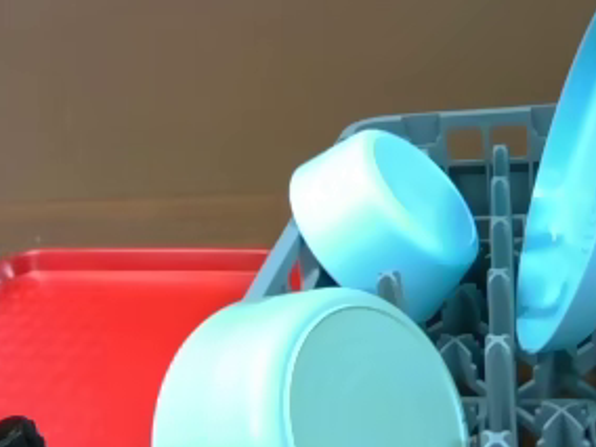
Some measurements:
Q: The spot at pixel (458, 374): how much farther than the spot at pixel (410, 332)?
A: 10.4cm
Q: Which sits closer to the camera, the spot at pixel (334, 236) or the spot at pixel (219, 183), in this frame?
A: the spot at pixel (334, 236)
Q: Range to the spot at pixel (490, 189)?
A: 48.3cm
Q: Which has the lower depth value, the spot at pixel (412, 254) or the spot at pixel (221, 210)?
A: the spot at pixel (412, 254)
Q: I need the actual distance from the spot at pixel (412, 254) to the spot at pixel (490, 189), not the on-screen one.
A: 16.4cm
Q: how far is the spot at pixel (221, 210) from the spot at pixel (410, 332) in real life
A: 41.9cm
